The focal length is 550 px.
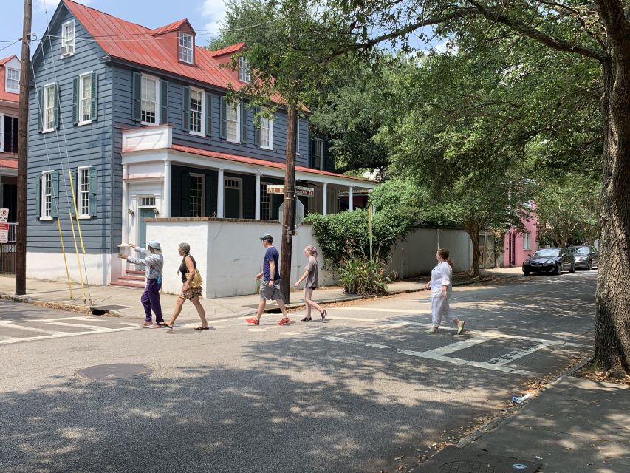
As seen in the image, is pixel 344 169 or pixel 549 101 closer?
pixel 549 101

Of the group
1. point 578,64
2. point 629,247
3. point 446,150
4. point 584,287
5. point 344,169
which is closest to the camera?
point 629,247

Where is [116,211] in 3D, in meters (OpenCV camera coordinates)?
(-7.07, -0.88, 19.48)

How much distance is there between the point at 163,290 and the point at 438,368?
11230 mm

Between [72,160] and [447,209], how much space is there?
15.1 metres

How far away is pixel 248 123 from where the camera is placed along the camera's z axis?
23797 millimetres

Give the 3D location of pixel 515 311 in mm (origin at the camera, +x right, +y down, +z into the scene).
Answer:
(4986, 1867, 13648)

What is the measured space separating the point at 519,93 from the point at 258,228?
8.68 meters

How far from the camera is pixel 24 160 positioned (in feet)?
52.9

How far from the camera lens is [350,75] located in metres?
10.4

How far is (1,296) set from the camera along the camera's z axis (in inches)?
647

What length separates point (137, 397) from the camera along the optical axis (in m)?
5.75

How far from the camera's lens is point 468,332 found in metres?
10.4

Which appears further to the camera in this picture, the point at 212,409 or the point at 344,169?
the point at 344,169

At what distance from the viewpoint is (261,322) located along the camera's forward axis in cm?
1184

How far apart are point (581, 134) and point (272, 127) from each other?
14.4m

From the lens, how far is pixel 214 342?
914 centimetres

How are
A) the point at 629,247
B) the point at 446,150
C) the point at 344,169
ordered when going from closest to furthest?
1. the point at 629,247
2. the point at 446,150
3. the point at 344,169

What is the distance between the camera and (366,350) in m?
8.57

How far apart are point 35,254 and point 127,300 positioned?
359 inches

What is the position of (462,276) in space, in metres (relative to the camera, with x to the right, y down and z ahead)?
(7.34, 1.96, 27.23)

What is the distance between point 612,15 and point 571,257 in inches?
1129

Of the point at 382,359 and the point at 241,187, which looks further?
the point at 241,187
